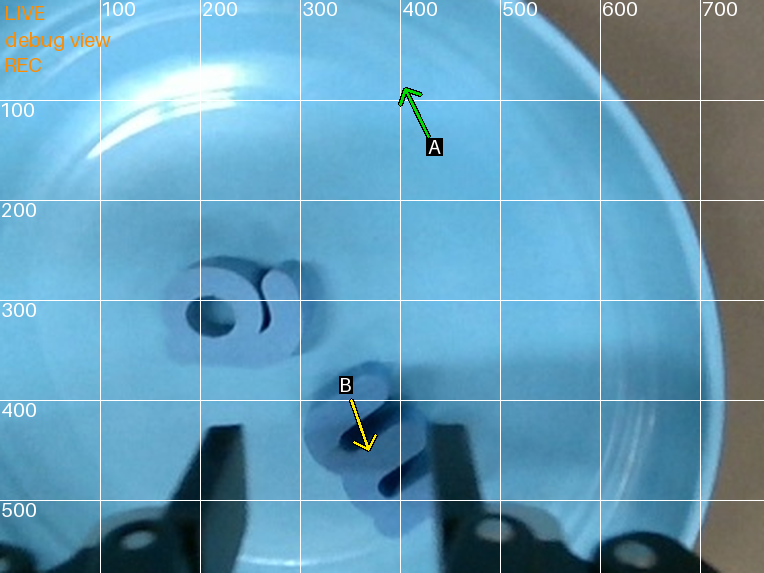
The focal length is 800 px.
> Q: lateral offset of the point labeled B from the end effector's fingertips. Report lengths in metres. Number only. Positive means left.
-0.006
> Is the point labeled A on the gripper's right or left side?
right
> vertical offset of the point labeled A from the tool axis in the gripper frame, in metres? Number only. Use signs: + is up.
0.076
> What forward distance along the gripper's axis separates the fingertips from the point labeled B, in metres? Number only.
0.019
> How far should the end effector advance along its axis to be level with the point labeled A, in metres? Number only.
0.018
